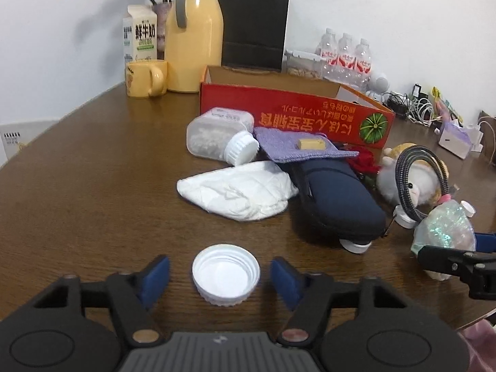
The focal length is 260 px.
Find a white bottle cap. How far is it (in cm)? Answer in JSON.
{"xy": [225, 278], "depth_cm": 15.0}
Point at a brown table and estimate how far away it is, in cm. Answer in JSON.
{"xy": [86, 182], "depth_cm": 24.3}
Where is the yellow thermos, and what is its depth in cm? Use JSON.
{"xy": [194, 36], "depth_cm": 48.3}
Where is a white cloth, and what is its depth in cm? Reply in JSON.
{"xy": [240, 193], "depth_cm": 22.1}
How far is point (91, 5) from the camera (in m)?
0.605
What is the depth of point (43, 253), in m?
0.163
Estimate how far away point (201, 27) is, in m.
0.476
